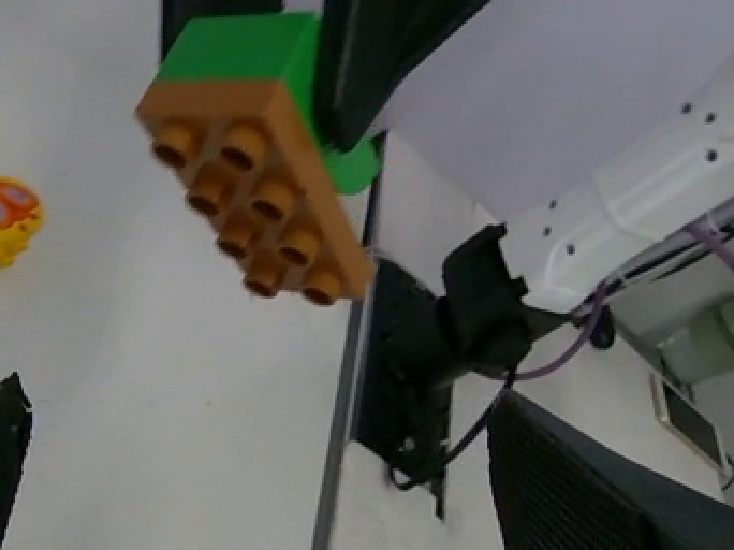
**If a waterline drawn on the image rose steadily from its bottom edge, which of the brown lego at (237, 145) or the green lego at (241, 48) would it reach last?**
the green lego

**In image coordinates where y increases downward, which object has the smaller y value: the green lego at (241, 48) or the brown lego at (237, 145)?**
the green lego

